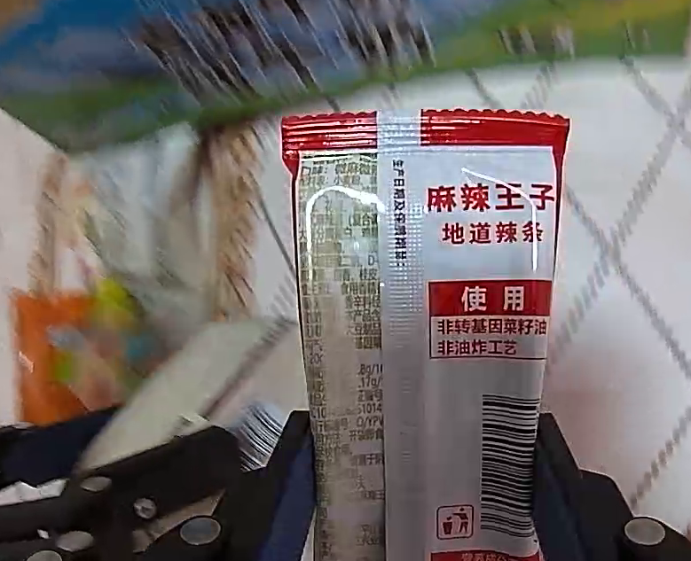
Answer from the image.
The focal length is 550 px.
Checking the surface at (332,253) against the surface at (249,194), the farther from the camera turns out to be the surface at (249,194).
Checking the surface at (53,326) against the surface at (605,74), the farther from the camera turns out to be the surface at (53,326).
The real-world distance between the surface at (332,253) and the surface at (425,241) is approximately 1.7 cm.
The camera depth at the surface at (425,241) is 9.6 cm.
From the viewpoint of this photo, the surface at (466,211) is 9.4 cm away.
The surface at (350,325) lies at roughly 10.1 cm from the camera.
A straight line from the surface at (605,74) to the surface at (350,325) would be 16.2 cm long.
The distance of the surface at (249,194) from the surface at (466,211) is about 17.5 cm.
